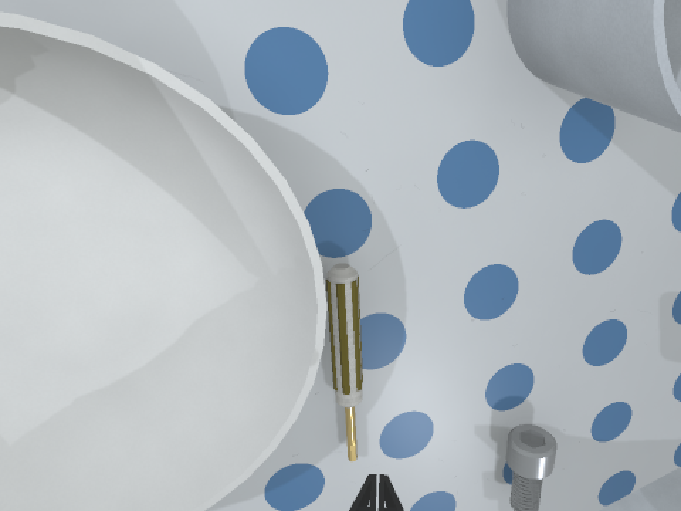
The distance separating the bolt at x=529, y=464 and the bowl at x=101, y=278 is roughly 21 centimeters.
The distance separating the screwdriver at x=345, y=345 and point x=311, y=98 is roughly 10 centimeters.
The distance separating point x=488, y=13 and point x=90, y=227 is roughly 16 centimeters.
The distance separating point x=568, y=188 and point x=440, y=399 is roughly 12 centimeters.
